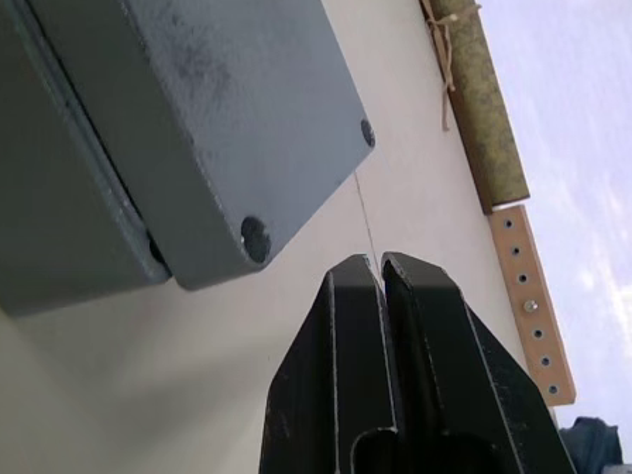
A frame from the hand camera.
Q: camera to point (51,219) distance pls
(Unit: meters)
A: 0.092 meters
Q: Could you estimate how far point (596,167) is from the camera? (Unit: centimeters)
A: 75.1 centimeters
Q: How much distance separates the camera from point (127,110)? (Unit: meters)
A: 0.082 meters
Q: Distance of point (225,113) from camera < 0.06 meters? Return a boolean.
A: false
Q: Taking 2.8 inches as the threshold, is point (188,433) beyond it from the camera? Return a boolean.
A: true
